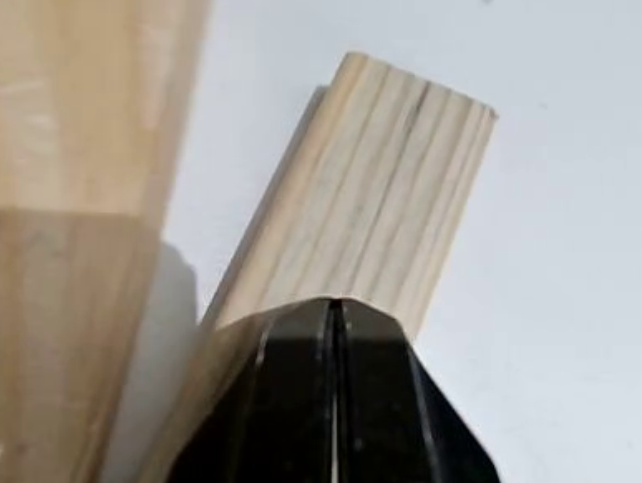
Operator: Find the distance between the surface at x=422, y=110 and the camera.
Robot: 4.7 in
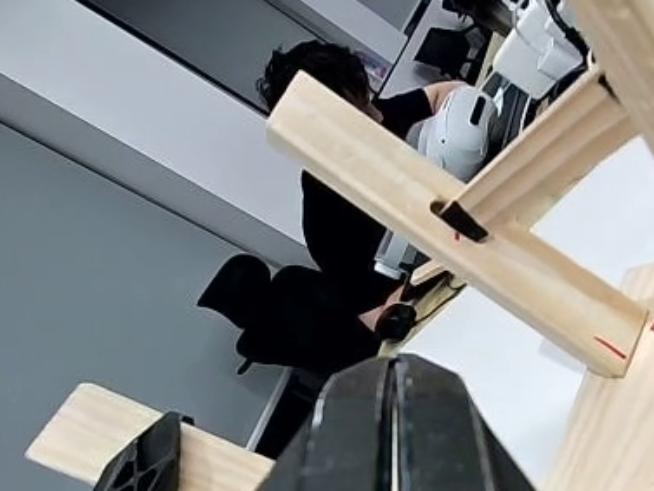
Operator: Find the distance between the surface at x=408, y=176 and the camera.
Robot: 10.4 in
